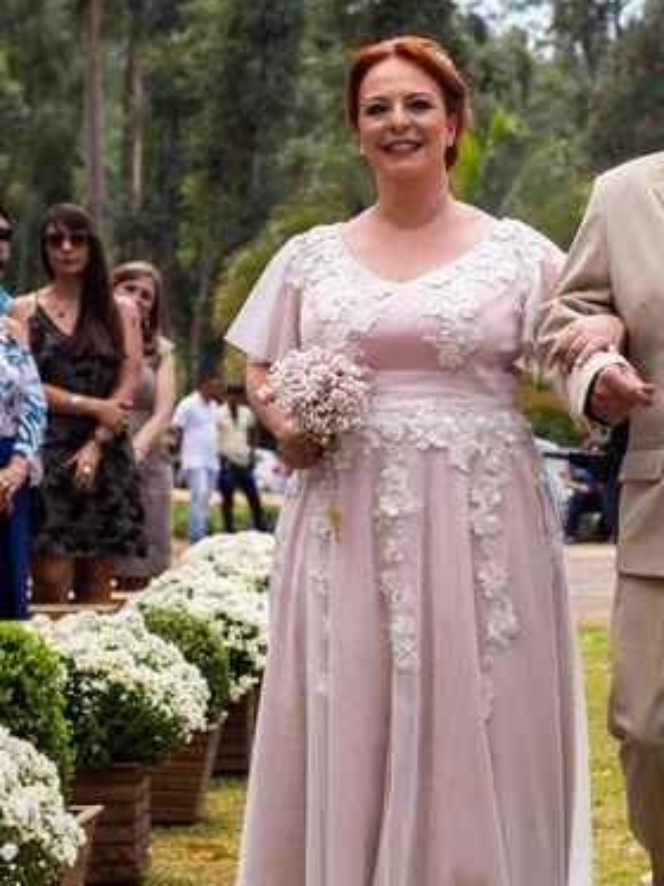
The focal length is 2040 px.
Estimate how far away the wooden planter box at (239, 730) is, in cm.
843.8
